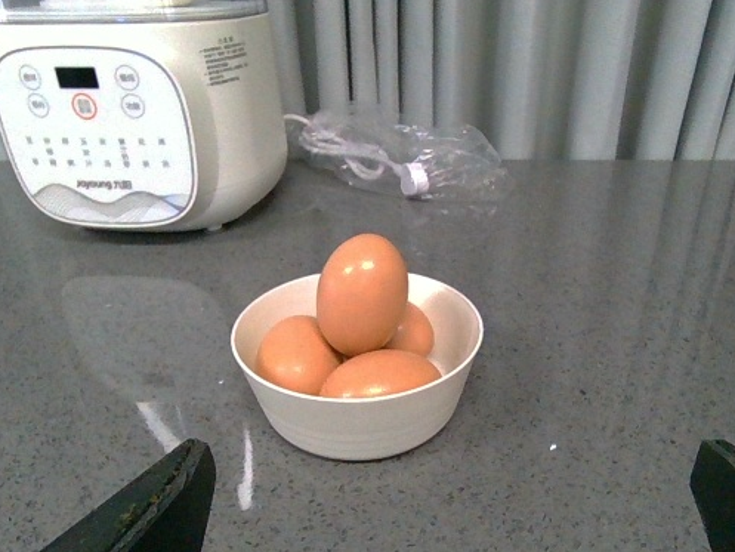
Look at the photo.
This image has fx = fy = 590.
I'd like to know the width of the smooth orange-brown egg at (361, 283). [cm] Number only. 4.0
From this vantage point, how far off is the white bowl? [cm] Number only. 24.4
